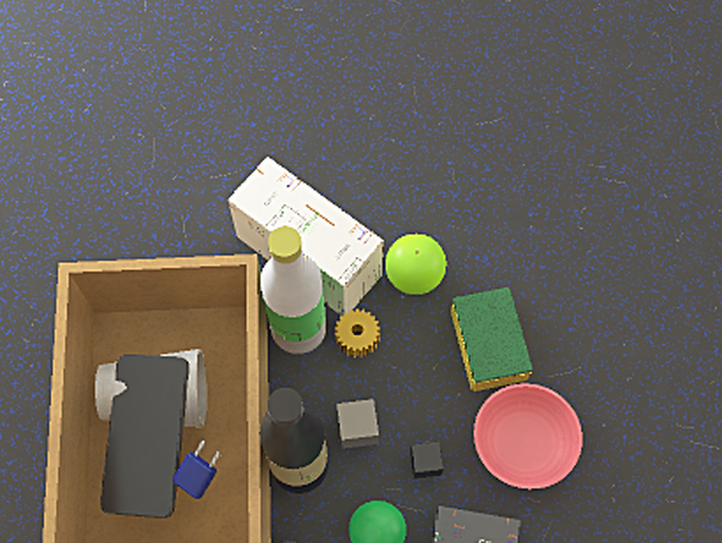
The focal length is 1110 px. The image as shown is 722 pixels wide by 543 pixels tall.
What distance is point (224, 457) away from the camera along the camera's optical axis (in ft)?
3.775

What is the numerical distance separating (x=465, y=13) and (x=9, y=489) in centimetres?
76.6

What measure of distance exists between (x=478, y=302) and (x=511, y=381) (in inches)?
3.56

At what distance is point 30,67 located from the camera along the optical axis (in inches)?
52.64

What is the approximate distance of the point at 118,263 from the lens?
3.635 ft

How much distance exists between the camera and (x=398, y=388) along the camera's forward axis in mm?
1182

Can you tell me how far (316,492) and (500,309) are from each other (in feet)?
0.894

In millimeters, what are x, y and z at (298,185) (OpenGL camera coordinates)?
(-66, 90, -1167)

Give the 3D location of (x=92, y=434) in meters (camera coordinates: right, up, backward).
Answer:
(-0.283, -0.172, -1.160)

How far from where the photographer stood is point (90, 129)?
1304 mm

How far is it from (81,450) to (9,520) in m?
0.107

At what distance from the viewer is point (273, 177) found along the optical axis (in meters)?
1.171

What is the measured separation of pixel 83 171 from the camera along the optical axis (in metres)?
1.283

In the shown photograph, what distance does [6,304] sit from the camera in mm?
1220

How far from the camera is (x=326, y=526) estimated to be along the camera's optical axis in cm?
112.6

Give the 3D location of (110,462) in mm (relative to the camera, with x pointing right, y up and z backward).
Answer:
(-249, -190, -1091)
